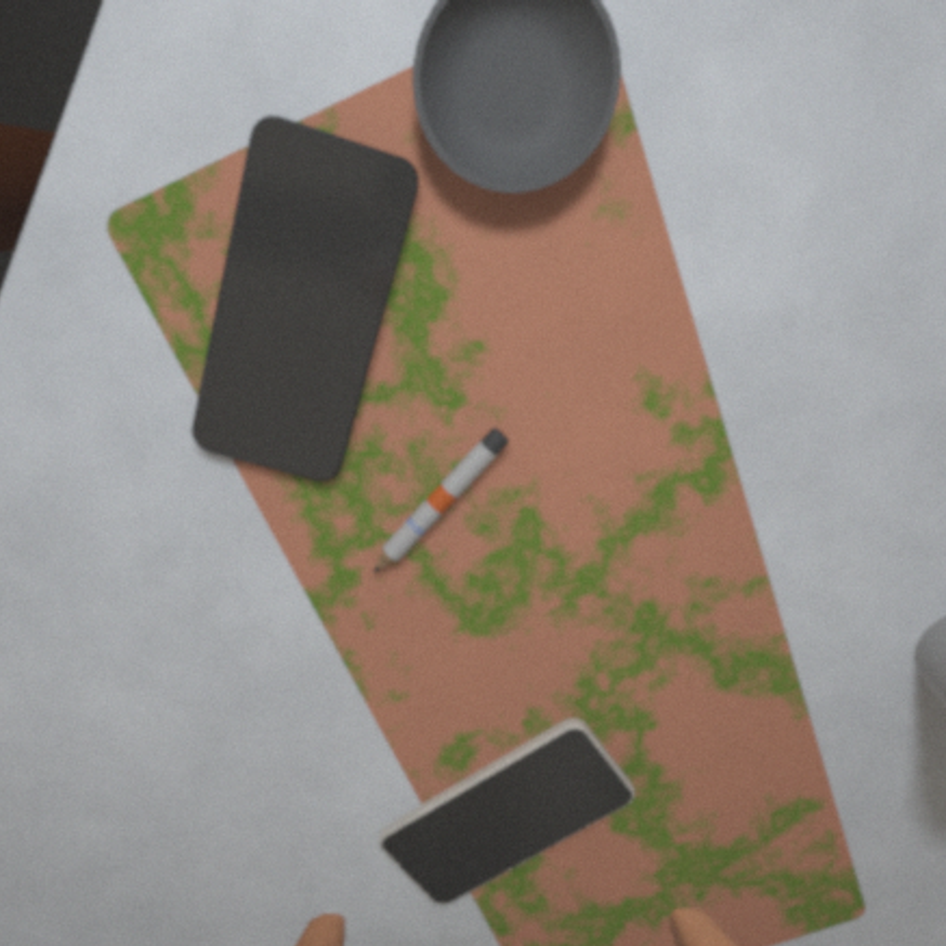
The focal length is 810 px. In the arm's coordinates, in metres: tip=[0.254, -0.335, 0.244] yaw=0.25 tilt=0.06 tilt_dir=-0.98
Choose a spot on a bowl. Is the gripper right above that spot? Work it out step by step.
Bowl: pixel (516, 87)
Spot straight below the gripper: (426, 375)
Error right in the image ≈ 0.037 m
Error up in the image ≈ 0.120 m
Image right, in the arm's axes = (cos(yaw), sin(yaw)) = (cos(0.25), sin(0.25)) = (0.969, 0.247)
Image up, in the arm's axes = (-sin(yaw), cos(yaw)) = (-0.247, 0.969)
Move = error right · image right + error up · image up = 0.037 · (0.969, 0.247) + 0.120 · (-0.247, 0.969) = (0.006, 0.125) m
New position = tip + move = (0.254, -0.335) + (0.006, 0.125) = (0.260, -0.210) m
Length of the move = √(0.006² + 0.125²) = 0.125 m
Lined up (within 0.02 m)? 0.125 ≥ 0.02, so no
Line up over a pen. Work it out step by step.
Pen: pixel (442, 496)
Spot straight below the gripper: (426, 375)
Error right in the image ≈ 0.007 m
Error up in the image ≈ -0.057 m
Image right, in the arm's axes = (cos(yaw), sin(yaw)) = (cos(0.25), sin(0.25)) = (0.969, 0.247)
Image up, in the arm's axes = (-sin(yaw), cos(yaw)) = (-0.247, 0.969)
Move = error right · image right + error up · image up = 0.007 · (0.969, 0.247) + (-0.057) · (-0.247, 0.969) = (0.021, -0.054) m
New position = tip + move = (0.254, -0.335) + (0.021, -0.054) = (0.275, -0.389) m
Length of the move = √(0.021² + (-0.054)²) = 0.058 m
Lined up already (within 0.02 m)? 0.058 ≥ 0.02, so no
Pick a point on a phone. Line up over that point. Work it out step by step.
Phone: pixel (301, 297)
Spot straight below the gripper: (426, 375)
Error right in the image ≈ -0.055 m
Error up in the image ≈ 0.038 m
Image right, in the arm's axes = (cos(yaw), sin(yaw)) = (cos(0.25), sin(0.25)) = (0.969, 0.247)
Image up, in the arm's axes = (-sin(yaw), cos(yaw)) = (-0.247, 0.969)
Move = error right · image right + error up · image up = -0.055 · (0.969, 0.247) + 0.038 · (-0.247, 0.969) = (-0.063, 0.023) m
New position = tip + move = (0.254, -0.335) + (-0.063, 0.023) = (0.191, -0.312) m
Length of the move = √((-0.063)² + 0.023²) = 0.067 m
Lined up already (within 0.02 m)? 0.067 ≥ 0.02, so no
